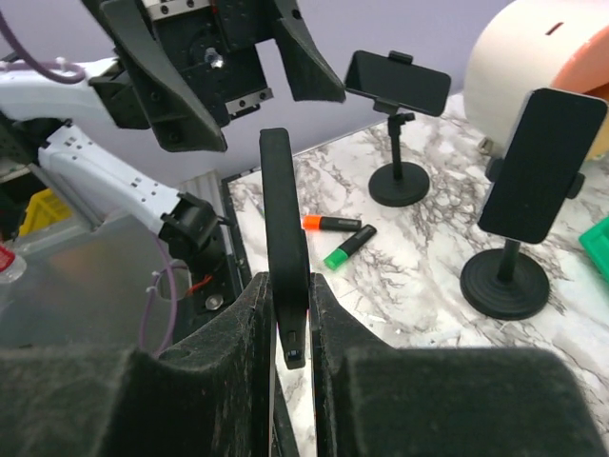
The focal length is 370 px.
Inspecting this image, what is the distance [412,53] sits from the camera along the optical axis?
833 millimetres

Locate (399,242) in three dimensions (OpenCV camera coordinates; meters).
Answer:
(0.152, 0.018, 0.618)

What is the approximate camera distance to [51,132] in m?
0.52

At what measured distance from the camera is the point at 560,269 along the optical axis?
20.32 inches

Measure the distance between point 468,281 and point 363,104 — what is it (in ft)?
1.71

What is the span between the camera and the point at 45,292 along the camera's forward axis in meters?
0.74

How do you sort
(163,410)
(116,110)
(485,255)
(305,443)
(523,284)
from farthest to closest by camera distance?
(485,255), (523,284), (305,443), (116,110), (163,410)

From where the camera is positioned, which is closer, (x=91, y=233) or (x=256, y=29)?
(x=256, y=29)

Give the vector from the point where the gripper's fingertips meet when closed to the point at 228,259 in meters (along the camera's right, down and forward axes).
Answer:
(-0.136, 0.031, 0.526)

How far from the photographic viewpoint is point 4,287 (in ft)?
2.57

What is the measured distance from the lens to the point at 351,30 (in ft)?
2.50

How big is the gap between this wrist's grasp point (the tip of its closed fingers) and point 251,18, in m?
0.23

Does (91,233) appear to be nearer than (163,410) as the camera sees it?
No

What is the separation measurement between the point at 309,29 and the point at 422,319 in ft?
1.93

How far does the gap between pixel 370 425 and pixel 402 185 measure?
26.82 inches

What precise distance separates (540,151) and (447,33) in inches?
23.90

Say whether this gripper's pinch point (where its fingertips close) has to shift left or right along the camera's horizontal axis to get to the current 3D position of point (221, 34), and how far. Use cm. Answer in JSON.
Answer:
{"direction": "left", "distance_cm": 6.2}

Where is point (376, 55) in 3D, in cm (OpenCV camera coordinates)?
(9.9, -25.3, 53.5)

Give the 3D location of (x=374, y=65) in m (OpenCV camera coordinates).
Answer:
(0.096, -0.238, 0.532)

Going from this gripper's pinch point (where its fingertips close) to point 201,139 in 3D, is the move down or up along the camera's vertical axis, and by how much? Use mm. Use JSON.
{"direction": "up", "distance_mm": 80}

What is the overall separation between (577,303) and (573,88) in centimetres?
28.0

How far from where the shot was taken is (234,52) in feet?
0.99

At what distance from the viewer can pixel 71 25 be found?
2.059 feet

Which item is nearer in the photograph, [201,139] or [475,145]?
[201,139]

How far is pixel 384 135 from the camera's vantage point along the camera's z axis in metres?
0.83

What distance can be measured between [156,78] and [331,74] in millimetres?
117

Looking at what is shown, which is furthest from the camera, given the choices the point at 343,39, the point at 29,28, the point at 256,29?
the point at 343,39
